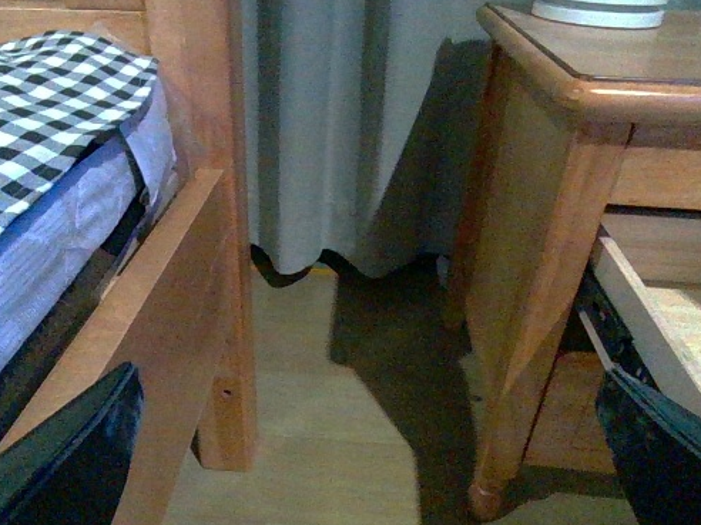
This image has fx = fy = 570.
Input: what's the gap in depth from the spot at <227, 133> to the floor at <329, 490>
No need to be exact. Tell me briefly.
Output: 21 cm behind.
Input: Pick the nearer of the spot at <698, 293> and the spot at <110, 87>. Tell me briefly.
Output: Going with the spot at <110, 87>.
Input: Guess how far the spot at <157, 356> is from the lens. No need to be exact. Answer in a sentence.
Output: That's 33 cm.
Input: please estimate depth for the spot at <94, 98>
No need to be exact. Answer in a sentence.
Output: The depth is 33 cm.
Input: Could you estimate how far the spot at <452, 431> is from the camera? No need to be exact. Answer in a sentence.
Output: That's 76 cm.
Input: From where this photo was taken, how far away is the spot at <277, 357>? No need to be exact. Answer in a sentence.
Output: It's roughly 86 cm from the lens.
